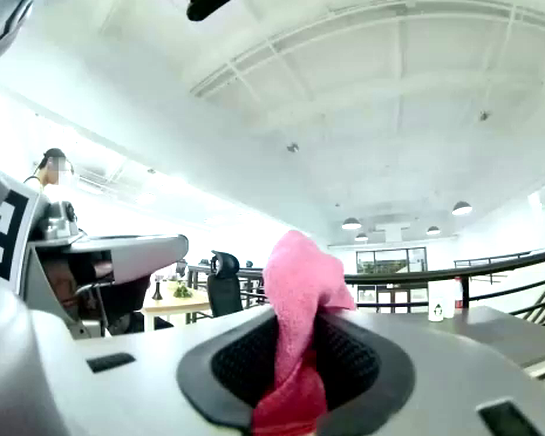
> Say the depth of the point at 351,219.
I'd estimate 4.45 metres.
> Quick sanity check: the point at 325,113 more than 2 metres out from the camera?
yes
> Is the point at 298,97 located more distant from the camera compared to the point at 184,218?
no
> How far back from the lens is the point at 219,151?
I'd estimate 2.89 metres.
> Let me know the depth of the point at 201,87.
Around 2.20 metres.
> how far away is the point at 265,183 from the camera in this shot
3.83 metres or so.
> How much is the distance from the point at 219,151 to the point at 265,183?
Roughly 1.25 metres in a straight line.
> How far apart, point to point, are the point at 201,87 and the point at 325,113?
Around 2.03 metres.
